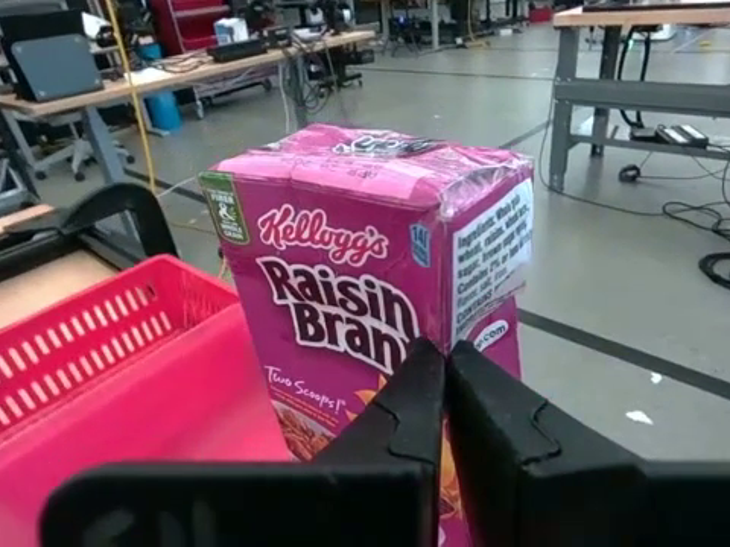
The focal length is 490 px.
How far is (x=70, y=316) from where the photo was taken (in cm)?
31.3

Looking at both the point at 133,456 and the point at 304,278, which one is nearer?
the point at 304,278

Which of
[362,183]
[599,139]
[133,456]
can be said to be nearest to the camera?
[362,183]

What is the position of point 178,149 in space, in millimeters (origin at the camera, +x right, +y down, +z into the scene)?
(-1385, -925, 3742)

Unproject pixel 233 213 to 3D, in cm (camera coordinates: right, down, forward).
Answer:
(-3.3, -1.5, 12.6)

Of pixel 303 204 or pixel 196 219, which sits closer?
pixel 303 204

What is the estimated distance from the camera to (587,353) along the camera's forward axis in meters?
1.461

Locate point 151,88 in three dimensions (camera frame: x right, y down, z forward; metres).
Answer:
(-0.823, -0.715, 1.940)

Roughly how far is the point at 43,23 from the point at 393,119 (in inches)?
101.91

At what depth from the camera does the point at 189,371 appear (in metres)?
0.250

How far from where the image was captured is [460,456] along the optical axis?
3.44 inches

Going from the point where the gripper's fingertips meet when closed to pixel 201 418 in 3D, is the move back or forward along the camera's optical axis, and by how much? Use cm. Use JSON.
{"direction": "forward", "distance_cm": 15.5}

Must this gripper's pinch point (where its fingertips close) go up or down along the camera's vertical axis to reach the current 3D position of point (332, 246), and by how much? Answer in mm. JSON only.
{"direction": "up", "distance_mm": 25}

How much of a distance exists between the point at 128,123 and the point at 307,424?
4175 millimetres

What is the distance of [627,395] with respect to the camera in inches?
51.18

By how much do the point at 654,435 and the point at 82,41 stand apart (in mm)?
2198

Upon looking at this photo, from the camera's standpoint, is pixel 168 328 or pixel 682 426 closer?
pixel 168 328

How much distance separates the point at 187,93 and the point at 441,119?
2475 mm

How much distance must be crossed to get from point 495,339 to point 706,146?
2482mm

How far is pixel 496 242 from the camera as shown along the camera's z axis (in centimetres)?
10.8

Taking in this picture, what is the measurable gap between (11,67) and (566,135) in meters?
2.284

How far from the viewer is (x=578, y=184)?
8.231 ft

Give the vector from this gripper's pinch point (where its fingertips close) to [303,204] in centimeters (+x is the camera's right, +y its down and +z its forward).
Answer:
(-3.0, -3.5, 0.4)

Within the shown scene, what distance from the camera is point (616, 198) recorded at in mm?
2316

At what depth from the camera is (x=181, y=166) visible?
3.402m

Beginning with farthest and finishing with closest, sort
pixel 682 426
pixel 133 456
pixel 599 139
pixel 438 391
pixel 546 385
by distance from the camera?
1. pixel 599 139
2. pixel 546 385
3. pixel 682 426
4. pixel 133 456
5. pixel 438 391

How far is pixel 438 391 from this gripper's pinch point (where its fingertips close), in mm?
30
